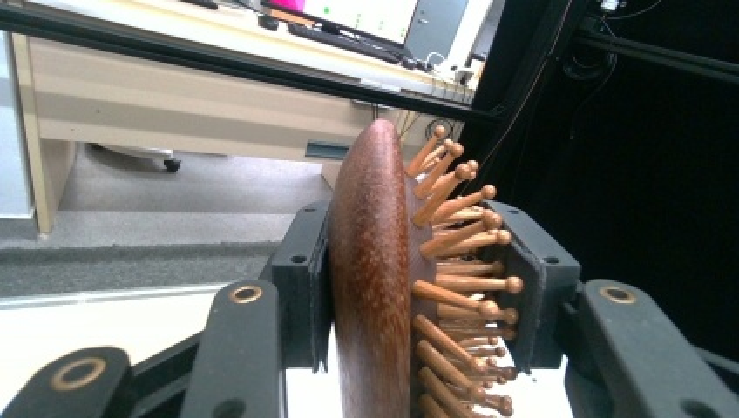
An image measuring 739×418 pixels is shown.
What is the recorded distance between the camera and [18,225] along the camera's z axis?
1129mm

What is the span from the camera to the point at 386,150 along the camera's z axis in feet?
0.290

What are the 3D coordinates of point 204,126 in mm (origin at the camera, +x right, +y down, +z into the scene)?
(-543, -272, 1235)

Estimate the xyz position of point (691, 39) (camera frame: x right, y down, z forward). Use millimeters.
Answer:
(830, -441, 974)

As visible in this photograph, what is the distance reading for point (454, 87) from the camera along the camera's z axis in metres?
1.509

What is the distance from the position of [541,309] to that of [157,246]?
1.444 meters

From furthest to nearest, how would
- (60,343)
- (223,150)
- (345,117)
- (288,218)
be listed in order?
(288,218) → (345,117) → (223,150) → (60,343)

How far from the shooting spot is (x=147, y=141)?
3.905 ft

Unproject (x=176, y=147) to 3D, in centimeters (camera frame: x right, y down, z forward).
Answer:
(-63.6, -20.4, 123.7)

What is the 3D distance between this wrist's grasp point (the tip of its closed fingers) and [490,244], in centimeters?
2.8

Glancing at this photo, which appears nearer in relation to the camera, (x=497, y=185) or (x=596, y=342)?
(x=596, y=342)

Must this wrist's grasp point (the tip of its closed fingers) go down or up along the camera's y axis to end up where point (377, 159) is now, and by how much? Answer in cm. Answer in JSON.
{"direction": "up", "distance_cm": 1.9}

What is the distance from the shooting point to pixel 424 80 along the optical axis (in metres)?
1.435

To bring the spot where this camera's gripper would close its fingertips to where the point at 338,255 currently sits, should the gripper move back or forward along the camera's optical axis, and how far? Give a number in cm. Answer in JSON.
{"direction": "back", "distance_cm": 3.3}

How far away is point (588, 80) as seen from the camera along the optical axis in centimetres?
122.0

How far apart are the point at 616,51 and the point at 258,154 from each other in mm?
1179

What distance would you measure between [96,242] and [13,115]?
17.15 inches

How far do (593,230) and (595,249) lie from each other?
0.063 metres

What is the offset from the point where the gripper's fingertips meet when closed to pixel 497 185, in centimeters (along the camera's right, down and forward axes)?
(45.3, -9.4, 126.5)

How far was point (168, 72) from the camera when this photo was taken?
1.098 metres

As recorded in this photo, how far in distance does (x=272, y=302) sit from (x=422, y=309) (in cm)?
3.5

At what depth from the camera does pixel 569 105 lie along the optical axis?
50.23 inches

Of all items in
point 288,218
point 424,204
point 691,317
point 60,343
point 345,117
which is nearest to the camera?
point 424,204

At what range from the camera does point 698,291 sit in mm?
990

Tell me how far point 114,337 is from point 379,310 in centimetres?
33.7

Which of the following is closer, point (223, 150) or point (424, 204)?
point (424, 204)

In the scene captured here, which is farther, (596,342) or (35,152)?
(35,152)
